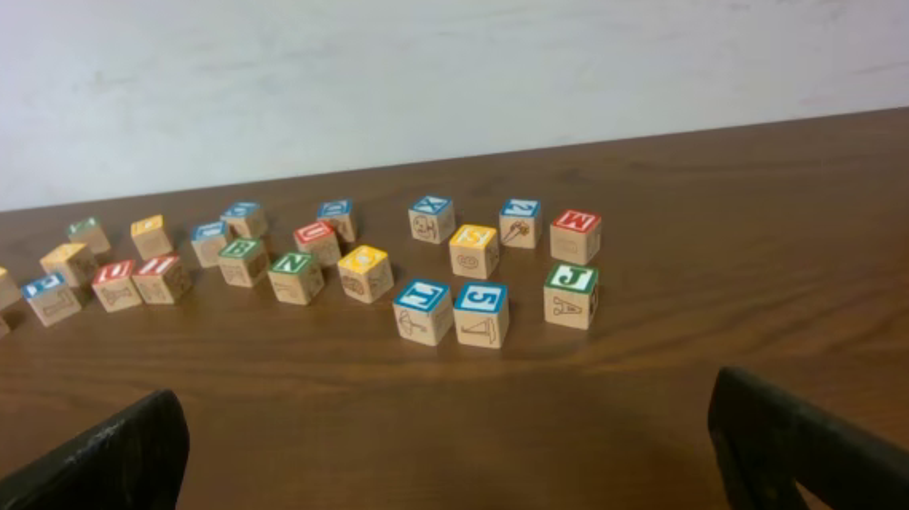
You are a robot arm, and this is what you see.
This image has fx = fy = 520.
Robot, how far forward along the approach axis is the yellow-faced cube at (365, 270) from your fingertips? Use a full sentence. Answer: The yellow-faced cube at (365, 270) lies ahead of the gripper tips, along the gripper axis, by 26.9 cm.
Identify whether the yellow-faced cube at (365, 270) is left or right of the gripper in the image. Use a full sentence. Answer: To center on the yellow-faced cube at (365, 270), the arm must translate left.
